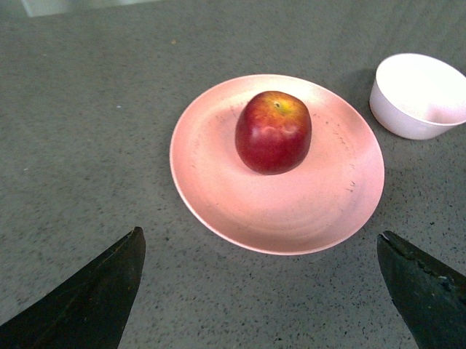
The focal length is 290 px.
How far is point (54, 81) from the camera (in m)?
0.388
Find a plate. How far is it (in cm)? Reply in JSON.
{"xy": [219, 197], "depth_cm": 30.3}
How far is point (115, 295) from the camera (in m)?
0.081
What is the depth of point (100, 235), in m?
0.281
